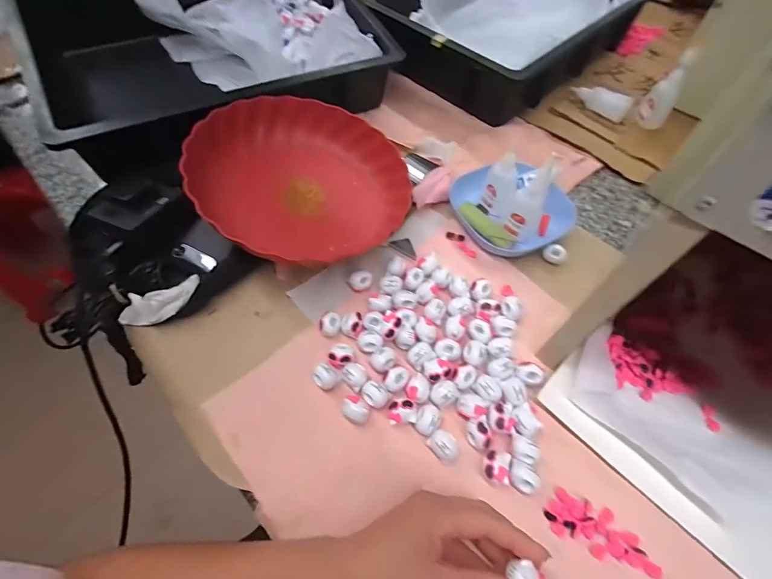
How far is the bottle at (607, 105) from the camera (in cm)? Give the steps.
Endpoints: (572, 90), (629, 110)
True size ≈ 9.5 cm
Apparent size = √((629 − 572)² + (110 − 90)²) = 60 px
Focal length ≈ 380 px
Distance = focal length × true size / apparent size = 380 × 9.5 / 60 = 60.2 cm
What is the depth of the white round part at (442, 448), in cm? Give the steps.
Endpoints: (432, 433), (456, 459)
True size ≈ 3.1 cm
Apparent size = √((456 − 432)² + (459 − 433)²) = 35 px
Distance = focal length × true size / apparent size = 380 × 3.1 / 35 = 33.7 cm
